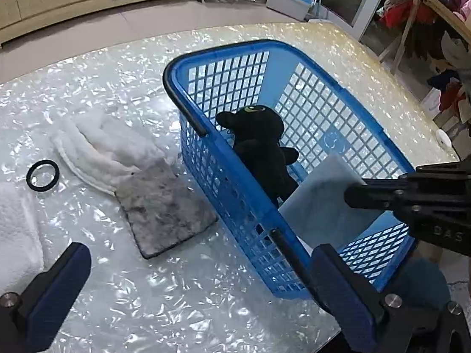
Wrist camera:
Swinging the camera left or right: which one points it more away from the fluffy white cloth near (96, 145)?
Right
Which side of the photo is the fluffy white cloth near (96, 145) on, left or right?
Left
